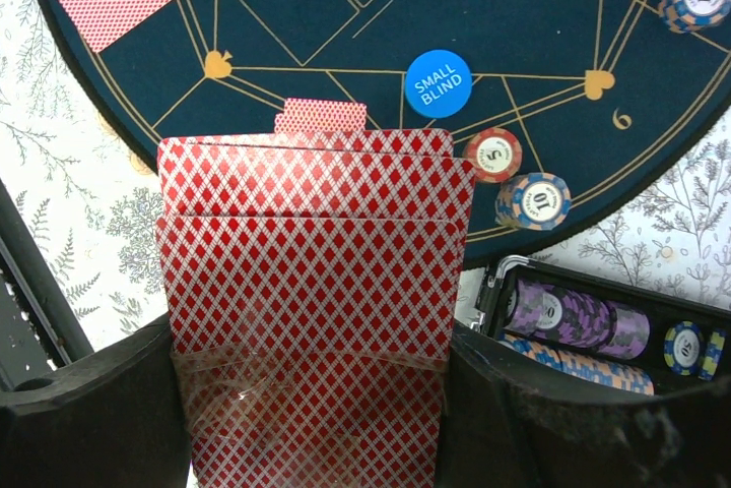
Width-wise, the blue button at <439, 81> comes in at 5.0 centimeters.
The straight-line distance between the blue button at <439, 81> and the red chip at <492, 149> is 6.5 centimeters.
